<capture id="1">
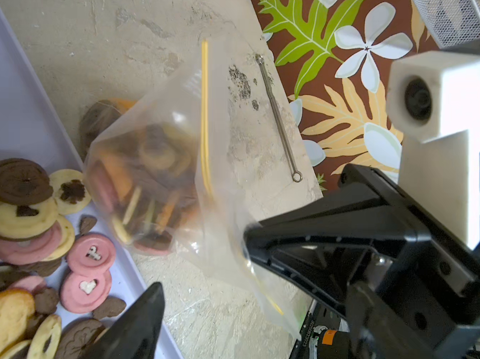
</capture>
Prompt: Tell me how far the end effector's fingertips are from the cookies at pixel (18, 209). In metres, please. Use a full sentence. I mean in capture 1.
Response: From the end effector fingertips to the cookies at pixel (18, 209) it is 0.148 meters.

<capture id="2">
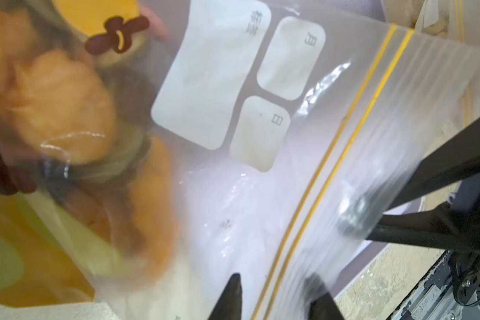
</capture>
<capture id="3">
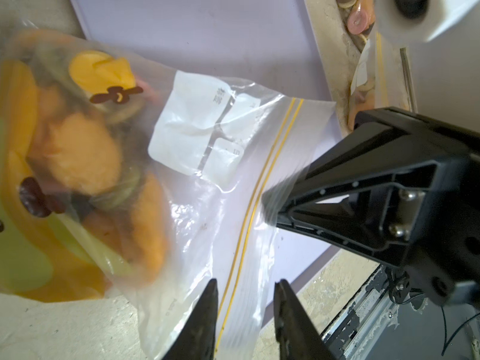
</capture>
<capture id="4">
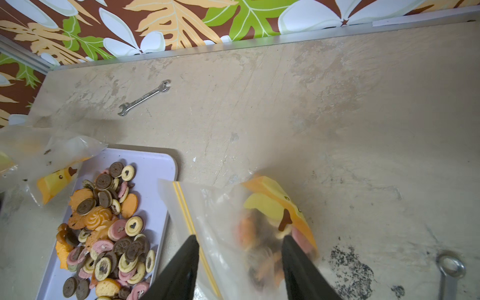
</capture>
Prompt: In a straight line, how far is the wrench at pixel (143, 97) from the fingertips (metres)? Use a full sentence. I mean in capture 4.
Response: The distance separating the wrench at pixel (143, 97) from the fingertips is 0.415 meters.

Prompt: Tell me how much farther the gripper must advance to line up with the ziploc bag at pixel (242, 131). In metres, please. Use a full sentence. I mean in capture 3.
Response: Measured along the approach axis, the fingertips are short of the ziploc bag at pixel (242, 131) by 0.039 meters.

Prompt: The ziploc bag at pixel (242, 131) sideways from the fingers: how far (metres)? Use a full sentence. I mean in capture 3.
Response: The off-center distance of the ziploc bag at pixel (242, 131) from the gripper centerline is 0.003 meters to the left.

